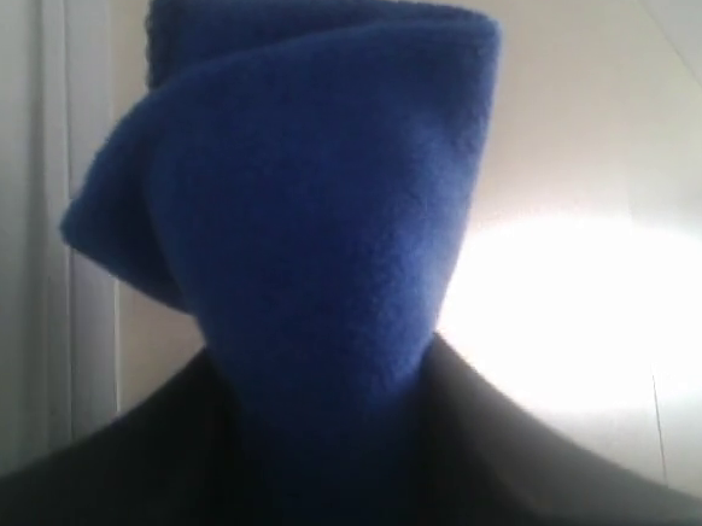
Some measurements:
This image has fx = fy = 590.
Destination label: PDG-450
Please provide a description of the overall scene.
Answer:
A piece of dark blue material is bunched together near the bottom of the view, between dark, blurred shapes at the lower edge, and spreads out towards the top. Behind it is a pale, smooth surface with a bright glare on the right side. A lighter vertical strip or edge runs along the left.
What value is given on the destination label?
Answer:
The destination label gives the value PDG-450.
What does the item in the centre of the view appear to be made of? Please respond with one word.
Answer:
Fabric
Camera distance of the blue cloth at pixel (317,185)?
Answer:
81 mm.
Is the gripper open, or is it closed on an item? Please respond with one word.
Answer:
Closed
